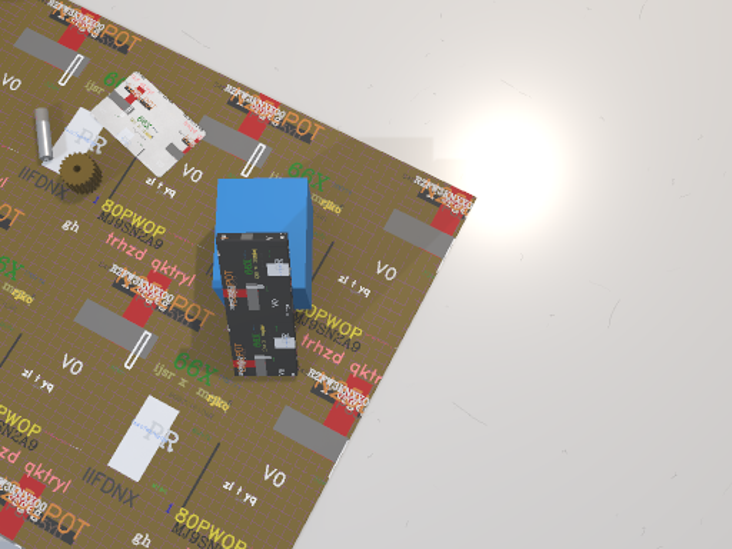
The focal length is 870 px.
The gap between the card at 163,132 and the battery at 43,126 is 3 cm.
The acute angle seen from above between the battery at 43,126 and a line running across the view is 79°.
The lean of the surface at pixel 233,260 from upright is 36°.
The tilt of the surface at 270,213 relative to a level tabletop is 0°.
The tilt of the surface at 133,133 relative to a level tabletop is 0°.
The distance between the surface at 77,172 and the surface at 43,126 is 6 cm.
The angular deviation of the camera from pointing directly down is 16°.
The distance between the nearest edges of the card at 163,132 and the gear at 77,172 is 3 cm.
